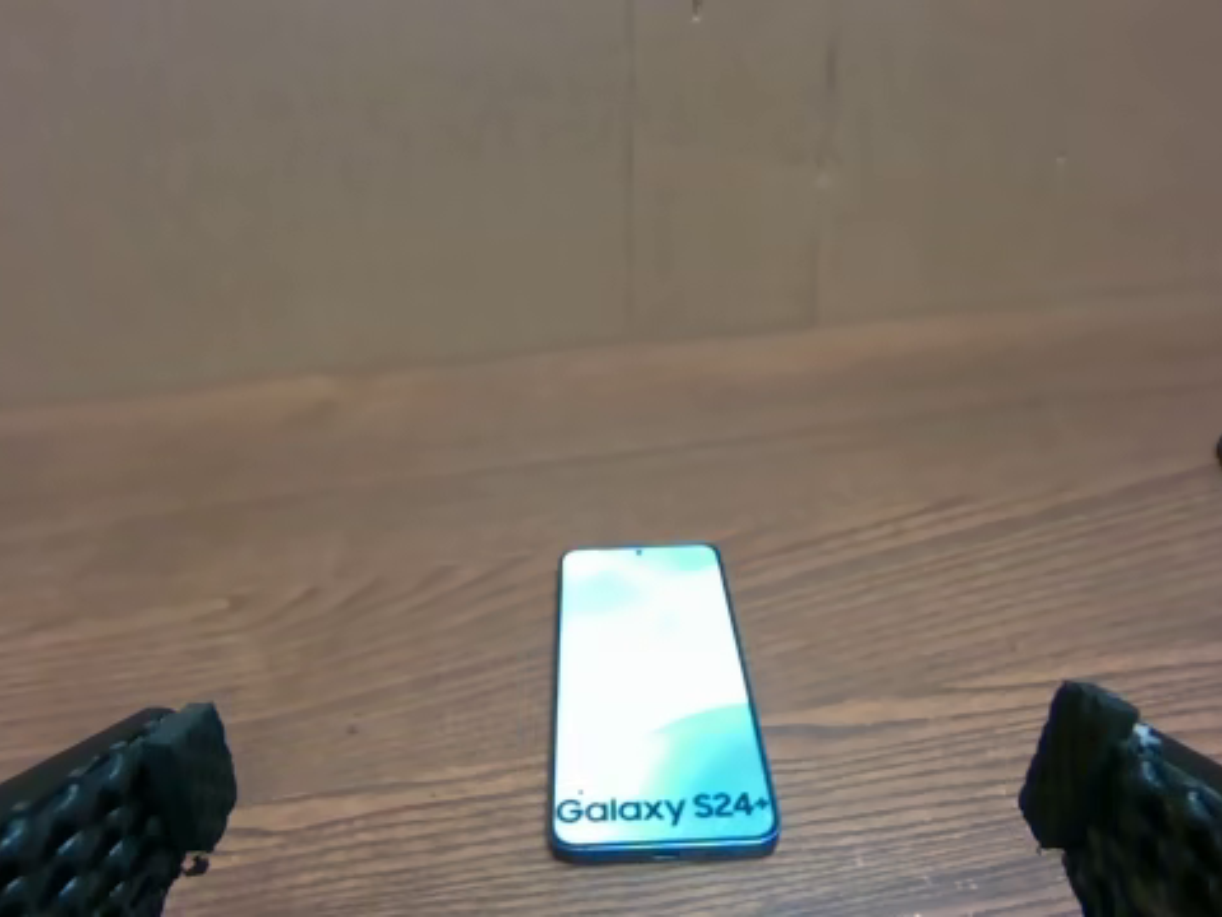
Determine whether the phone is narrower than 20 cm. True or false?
True
